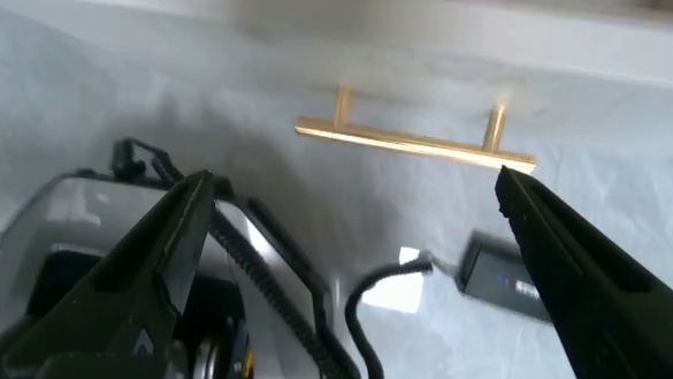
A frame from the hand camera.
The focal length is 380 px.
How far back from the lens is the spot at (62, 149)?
73.6 cm
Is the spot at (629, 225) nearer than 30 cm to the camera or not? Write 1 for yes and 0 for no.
0
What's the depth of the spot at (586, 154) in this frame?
67.9 cm
